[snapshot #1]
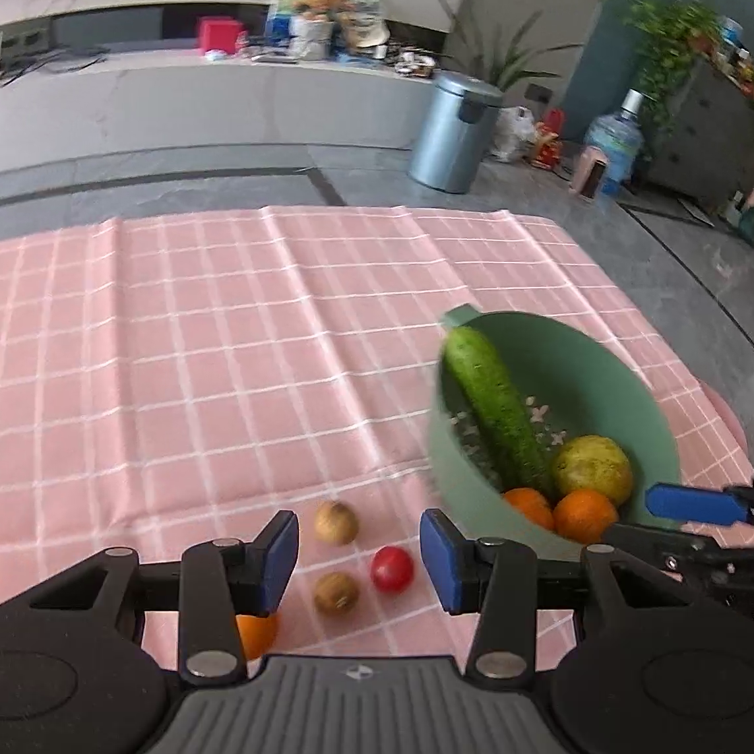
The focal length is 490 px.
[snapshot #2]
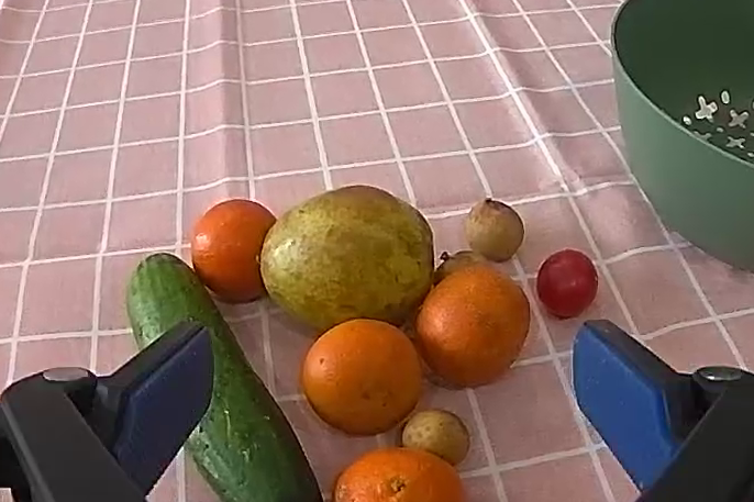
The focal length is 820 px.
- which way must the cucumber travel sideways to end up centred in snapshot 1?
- left
